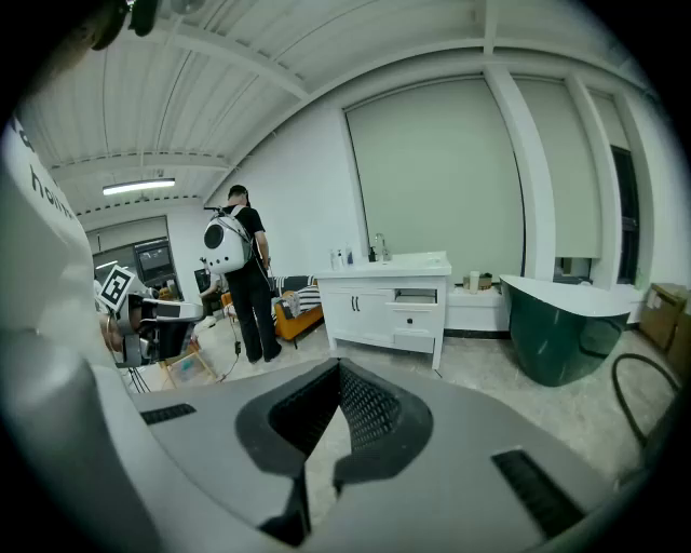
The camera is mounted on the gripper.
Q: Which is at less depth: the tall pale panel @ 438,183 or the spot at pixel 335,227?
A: the tall pale panel @ 438,183
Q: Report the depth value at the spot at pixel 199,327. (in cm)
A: ~237.2 cm
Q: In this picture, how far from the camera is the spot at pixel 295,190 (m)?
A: ~1.815 m
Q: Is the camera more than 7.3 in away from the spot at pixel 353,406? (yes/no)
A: no
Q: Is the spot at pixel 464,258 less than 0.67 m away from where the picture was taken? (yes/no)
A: no
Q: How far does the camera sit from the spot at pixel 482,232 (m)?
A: ~1.148 m
